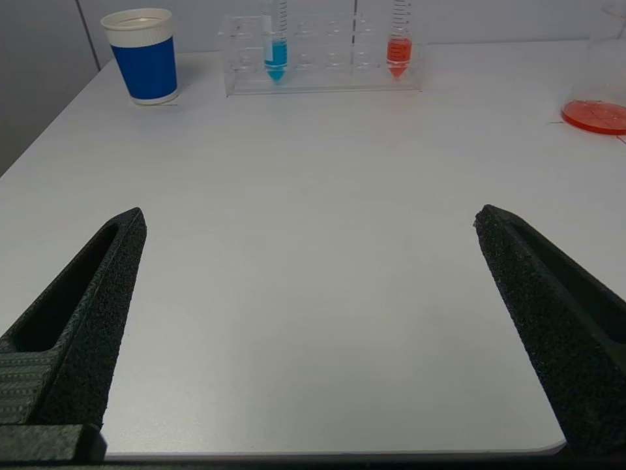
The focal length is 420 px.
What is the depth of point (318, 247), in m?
0.317
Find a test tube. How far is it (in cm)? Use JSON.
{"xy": [404, 40], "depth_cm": 49.4}
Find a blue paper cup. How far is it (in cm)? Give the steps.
Pixel: (140, 30)
Edge pixels: (116, 59), (174, 54)
Apparent span = sqrt((174 - 116)^2 + (59 - 54)^2) = 58 px
Actual span ≈ 6.6 cm
Depth = focal length * actual span / apparent span = 420 * 6.6 / 58 = 47.8 cm
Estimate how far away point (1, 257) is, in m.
0.325
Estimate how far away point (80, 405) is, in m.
0.078
